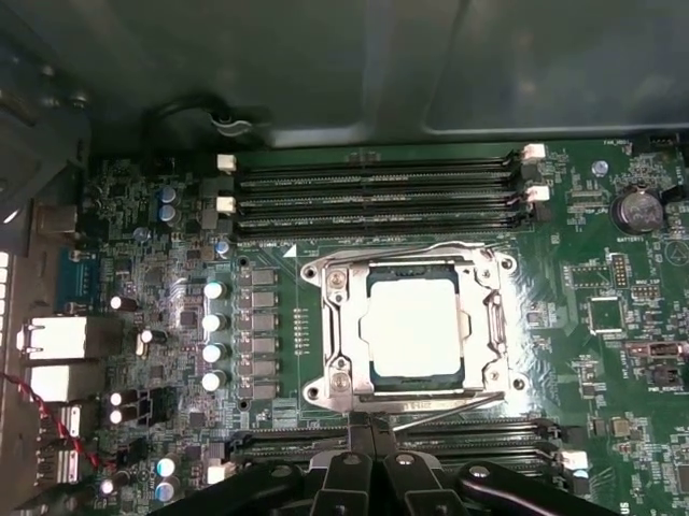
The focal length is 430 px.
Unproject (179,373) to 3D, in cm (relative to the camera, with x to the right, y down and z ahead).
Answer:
(-7.7, 5.1, 19.6)

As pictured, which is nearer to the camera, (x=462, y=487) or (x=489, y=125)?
(x=462, y=487)

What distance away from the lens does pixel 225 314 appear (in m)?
0.201

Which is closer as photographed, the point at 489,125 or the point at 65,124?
the point at 65,124

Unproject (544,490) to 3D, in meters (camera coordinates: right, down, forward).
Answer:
(0.046, 0.052, 0.097)

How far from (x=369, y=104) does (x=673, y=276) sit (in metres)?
0.167

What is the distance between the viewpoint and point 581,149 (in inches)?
8.44

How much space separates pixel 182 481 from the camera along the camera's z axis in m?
0.189

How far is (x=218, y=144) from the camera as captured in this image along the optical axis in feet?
0.684

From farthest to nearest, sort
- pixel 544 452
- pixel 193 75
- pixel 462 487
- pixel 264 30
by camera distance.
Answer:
1. pixel 544 452
2. pixel 193 75
3. pixel 264 30
4. pixel 462 487

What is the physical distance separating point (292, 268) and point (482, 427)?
0.372ft

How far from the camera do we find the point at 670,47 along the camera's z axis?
0.491ft

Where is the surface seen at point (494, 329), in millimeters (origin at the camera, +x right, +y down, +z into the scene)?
(68, 30, 194)

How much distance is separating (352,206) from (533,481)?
0.138 meters

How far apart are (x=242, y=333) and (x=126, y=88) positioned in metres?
0.112

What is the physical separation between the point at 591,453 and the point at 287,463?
0.156 m

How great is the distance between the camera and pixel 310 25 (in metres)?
0.135

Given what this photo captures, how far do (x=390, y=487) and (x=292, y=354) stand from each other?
104 millimetres

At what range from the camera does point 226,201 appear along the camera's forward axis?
0.189 meters

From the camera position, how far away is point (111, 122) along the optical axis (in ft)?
0.601

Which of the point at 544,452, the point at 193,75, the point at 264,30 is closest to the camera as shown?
the point at 264,30

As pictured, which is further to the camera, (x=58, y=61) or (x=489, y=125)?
(x=489, y=125)

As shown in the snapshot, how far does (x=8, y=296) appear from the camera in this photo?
0.545ft
